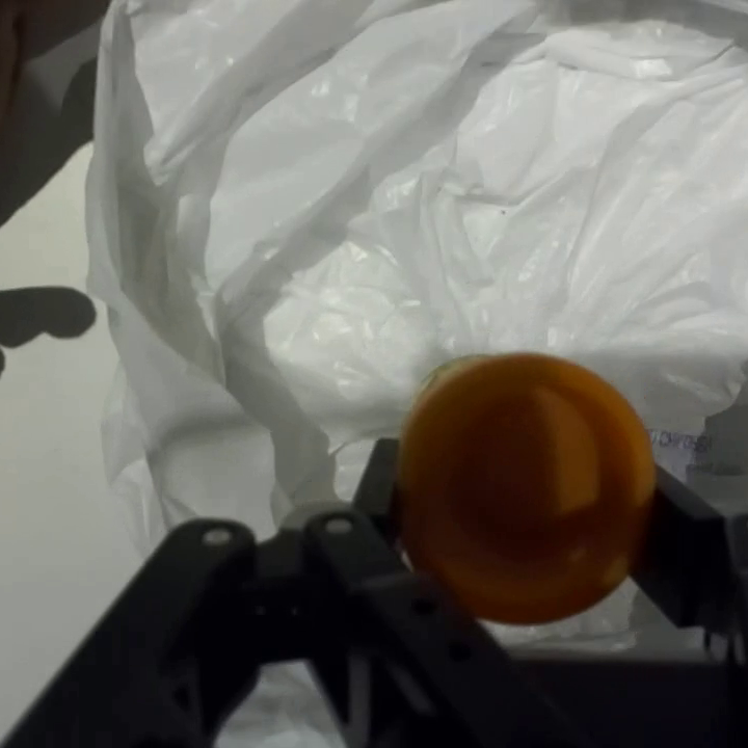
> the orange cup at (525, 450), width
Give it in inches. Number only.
1.9
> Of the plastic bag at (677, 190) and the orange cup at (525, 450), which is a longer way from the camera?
plastic bag
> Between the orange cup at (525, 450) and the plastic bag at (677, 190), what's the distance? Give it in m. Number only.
0.150
